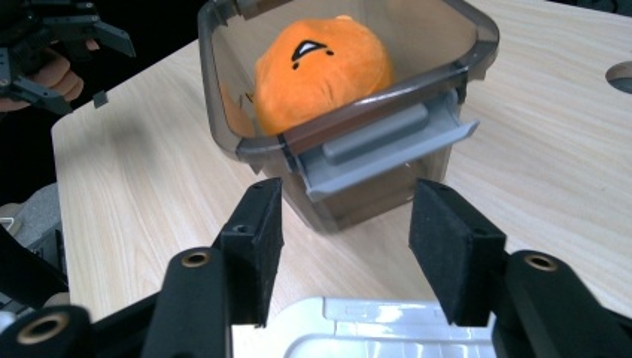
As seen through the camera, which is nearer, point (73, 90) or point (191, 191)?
point (191, 191)

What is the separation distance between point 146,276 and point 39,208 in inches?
66.60

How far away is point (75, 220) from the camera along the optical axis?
0.36 metres

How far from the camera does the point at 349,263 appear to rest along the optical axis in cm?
24.8

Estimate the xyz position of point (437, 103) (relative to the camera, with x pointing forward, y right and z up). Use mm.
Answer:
(171, 65, 40)

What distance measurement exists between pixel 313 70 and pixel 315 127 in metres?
0.09

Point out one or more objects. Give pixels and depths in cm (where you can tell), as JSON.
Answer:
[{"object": "orange plush toy", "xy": [324, 63], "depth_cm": 22.7}, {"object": "smoky clear plastic box", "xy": [224, 127]}]

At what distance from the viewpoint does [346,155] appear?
17.0 cm

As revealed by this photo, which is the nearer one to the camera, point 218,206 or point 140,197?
point 218,206

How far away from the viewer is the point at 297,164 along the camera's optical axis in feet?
0.55

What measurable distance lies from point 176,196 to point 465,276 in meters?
0.33

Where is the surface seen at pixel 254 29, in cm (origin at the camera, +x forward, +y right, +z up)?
(32.9, -6.2, 15.4)

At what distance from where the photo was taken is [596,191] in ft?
0.76

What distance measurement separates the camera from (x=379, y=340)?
0.598ft

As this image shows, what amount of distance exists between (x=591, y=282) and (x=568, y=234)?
33 millimetres

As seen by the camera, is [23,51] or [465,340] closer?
[465,340]

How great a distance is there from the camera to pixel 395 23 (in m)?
0.27

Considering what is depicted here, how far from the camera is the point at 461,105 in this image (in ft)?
0.56
